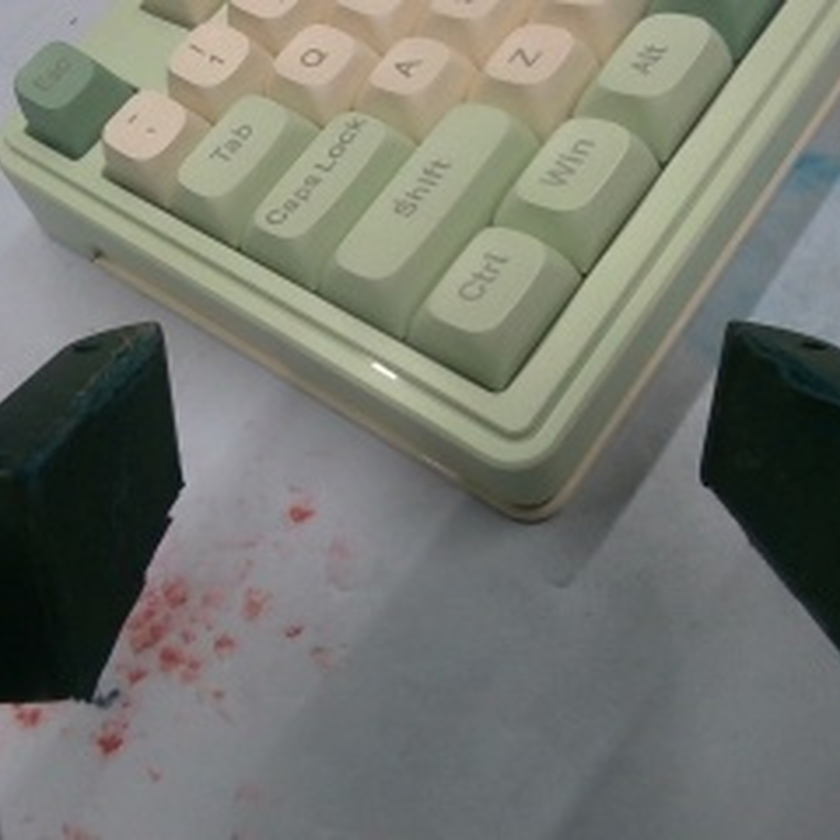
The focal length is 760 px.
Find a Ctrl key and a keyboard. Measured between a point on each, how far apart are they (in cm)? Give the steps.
Ctrl key: pixel (488, 313), depth ≈ 10.9 cm
Keyboard: pixel (435, 190), depth ≈ 12.1 cm
Difference across the image ≈ 2.2 cm
Depth difference = 12.1 − 10.9 = 1.2 cm
Distance = √(difference across the image² + depth difference²) = √(2.2² + 1.2²) = 2.5 cm
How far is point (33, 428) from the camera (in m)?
0.08
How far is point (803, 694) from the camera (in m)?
0.10
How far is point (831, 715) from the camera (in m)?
0.10
